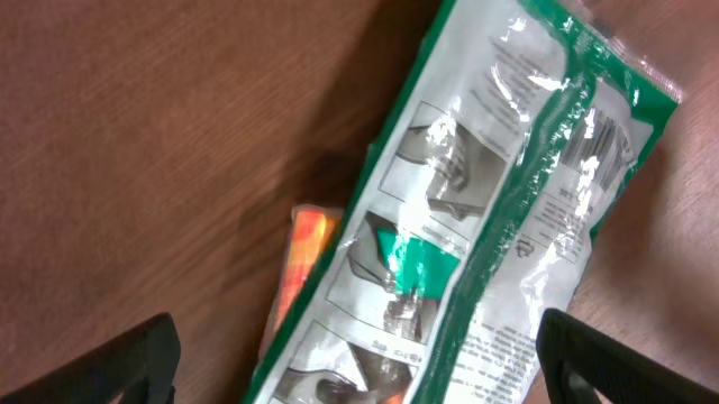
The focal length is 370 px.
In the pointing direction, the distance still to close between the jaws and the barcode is 9.7 cm.
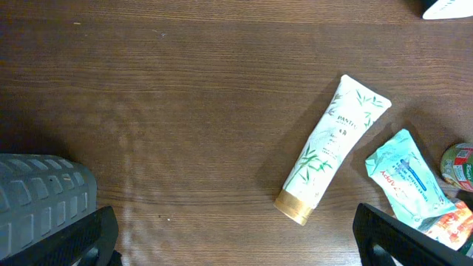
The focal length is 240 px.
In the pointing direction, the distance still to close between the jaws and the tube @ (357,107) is 23.9 cm.
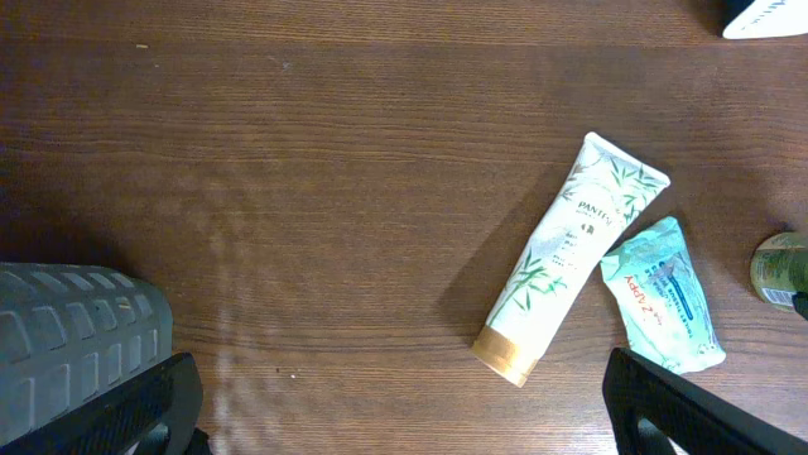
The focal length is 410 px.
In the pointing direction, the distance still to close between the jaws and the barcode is 20.3 cm.
